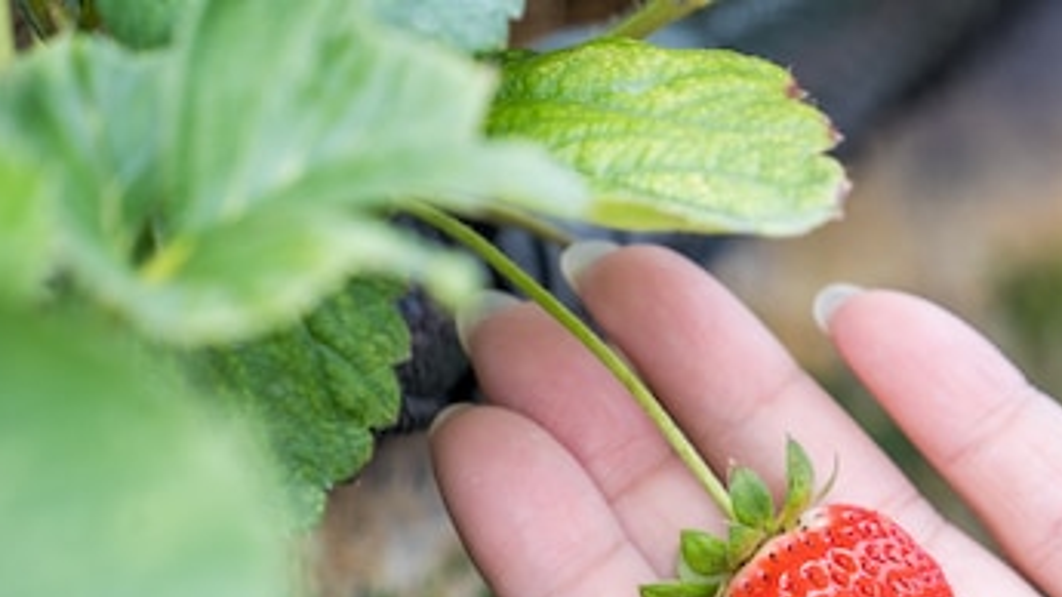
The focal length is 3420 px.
How wide is the strawberry stem located at x=586, y=343, for grasping purposes? -> 0.2 centimetres
In three-dimensional space, how far apart are the strawberry stem located at x=586, y=343 and the green leaf located at x=675, y=136? -> 5.1 centimetres
Tell me how far into the scene the green leaf located at x=675, y=136 sits, measured from the camera. -> 42.5 centimetres
